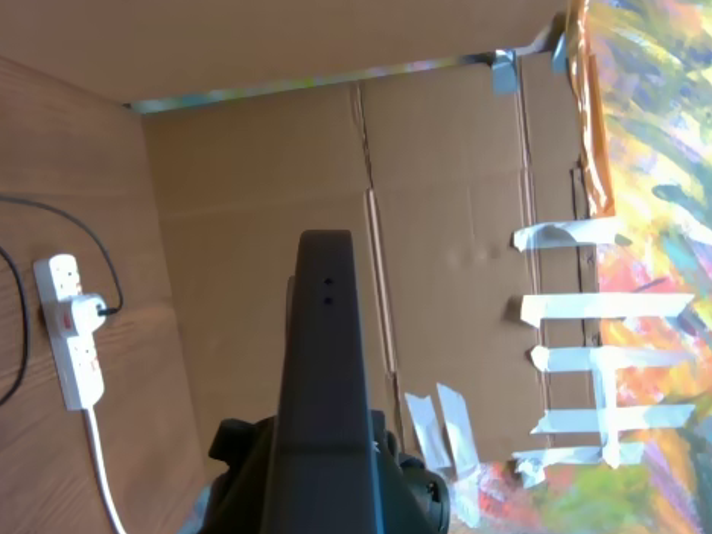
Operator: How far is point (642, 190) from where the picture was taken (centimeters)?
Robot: Roughly 96.8 cm from the viewpoint.
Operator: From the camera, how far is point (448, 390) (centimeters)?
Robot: Close to 103.1 cm.
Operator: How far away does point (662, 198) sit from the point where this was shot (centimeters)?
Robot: Its depth is about 97.0 cm.
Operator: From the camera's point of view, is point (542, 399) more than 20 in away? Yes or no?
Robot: Yes
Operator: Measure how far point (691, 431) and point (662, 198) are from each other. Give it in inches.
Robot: That's roughly 19.1 in.
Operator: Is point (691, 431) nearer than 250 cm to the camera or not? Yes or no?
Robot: Yes
